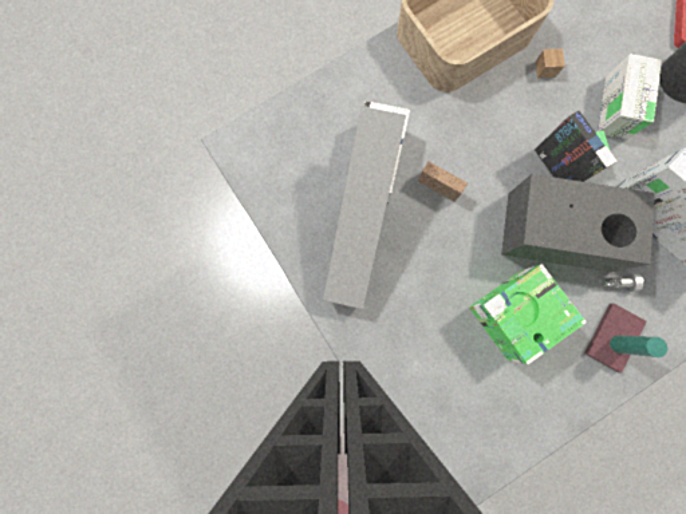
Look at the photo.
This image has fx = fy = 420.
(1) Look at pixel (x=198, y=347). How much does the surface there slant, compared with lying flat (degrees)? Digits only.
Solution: 0
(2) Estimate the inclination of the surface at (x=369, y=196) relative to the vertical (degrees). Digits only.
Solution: 66
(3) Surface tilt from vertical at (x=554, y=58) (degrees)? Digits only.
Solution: 90
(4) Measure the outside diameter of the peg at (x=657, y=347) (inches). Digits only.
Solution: 0.9
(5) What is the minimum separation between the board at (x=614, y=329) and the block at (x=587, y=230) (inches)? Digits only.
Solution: 1.6
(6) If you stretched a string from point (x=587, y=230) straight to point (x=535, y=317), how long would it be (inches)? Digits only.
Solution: 4.5
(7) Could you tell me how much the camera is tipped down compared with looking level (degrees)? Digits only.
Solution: 81
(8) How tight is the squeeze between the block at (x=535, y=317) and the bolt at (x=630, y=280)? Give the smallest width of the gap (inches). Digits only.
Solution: 2.7
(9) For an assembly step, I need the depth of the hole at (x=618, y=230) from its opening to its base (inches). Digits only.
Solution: 1.9
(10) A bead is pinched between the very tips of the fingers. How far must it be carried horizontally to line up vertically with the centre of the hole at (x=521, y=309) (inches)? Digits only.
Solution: 7.6
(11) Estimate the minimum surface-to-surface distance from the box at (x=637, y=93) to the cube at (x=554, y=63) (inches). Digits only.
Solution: 2.6
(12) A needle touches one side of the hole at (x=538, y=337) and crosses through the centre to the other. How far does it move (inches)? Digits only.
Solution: 0.5
